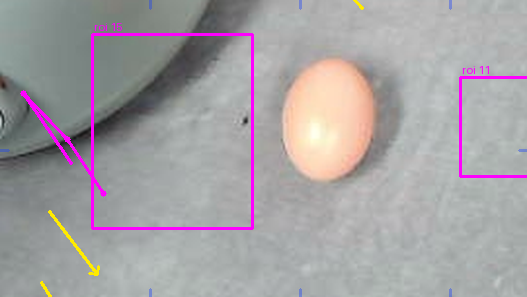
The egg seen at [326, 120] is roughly 43 millimetres across.
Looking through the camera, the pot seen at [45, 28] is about 369 millimetres away.
